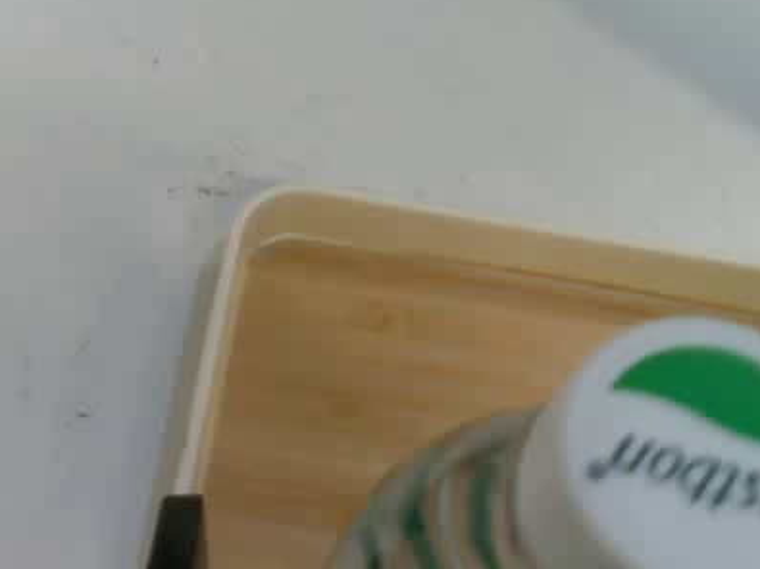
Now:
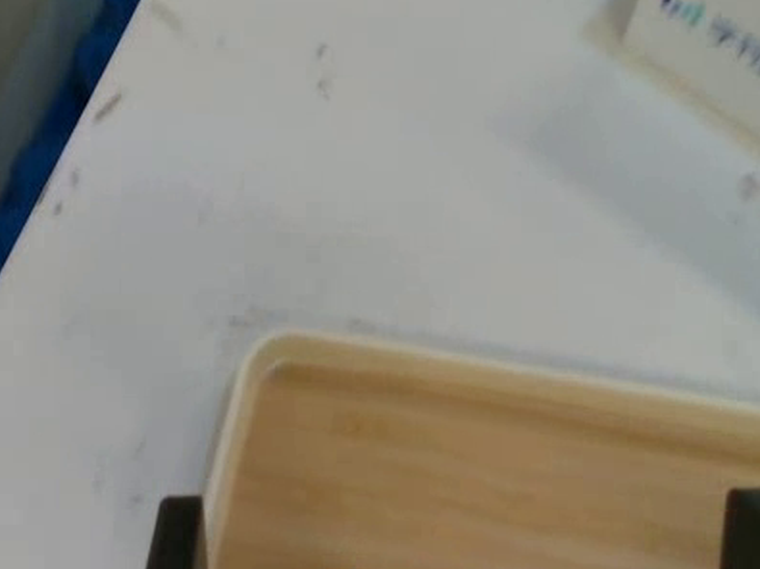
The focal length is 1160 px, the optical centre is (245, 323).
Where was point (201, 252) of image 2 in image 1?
[158, 104]
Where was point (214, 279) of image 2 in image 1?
[178, 137]
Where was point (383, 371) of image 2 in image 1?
[411, 252]
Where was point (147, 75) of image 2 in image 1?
out of view
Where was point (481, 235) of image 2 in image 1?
[517, 97]
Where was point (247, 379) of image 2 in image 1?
[240, 248]
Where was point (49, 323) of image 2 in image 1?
out of view
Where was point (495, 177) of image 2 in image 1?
[527, 32]
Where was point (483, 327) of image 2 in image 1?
[531, 204]
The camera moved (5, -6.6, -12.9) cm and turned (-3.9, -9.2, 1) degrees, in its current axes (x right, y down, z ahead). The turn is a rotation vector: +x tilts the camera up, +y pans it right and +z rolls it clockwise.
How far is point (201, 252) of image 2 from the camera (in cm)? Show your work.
Same point in image 1: (158, 104)
Lens distortion: small
With the camera's turn undone = (158, 104) rotated by (3.9, 9.2, -1) degrees = (340, 21)
Parallax in y = 21 - 252 = -231 px
Pixels from centre = 21 - 323 = -302 px
Depth = (focal length · move down - pixels from centre · move ahead) / parallax = (1160 · (-6.6) - (-302) · (-12.9)) / (-231) = (-7656 - 3895.8) / (-231) = -11551.8 / (-231) = 50.0 cm
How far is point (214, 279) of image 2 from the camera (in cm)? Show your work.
Same point in image 1: (178, 137)
Lens distortion: small
With the camera's turn undone = (178, 137) rotated by (3.9, 9.2, -1) degrees = (361, 54)
Parallax in y = 54 - 279 = -225 px
Pixels from centre = 54 - 323 = -269 px
Depth = (focal length · move down - pixels from centre · move ahead) / parallax = (1160 · (-6.6) - (-269) · (-12.9)) / (-225) = (-7656 - 3470.1) / (-225) = -11126.1 / (-225) = 49.4 cm
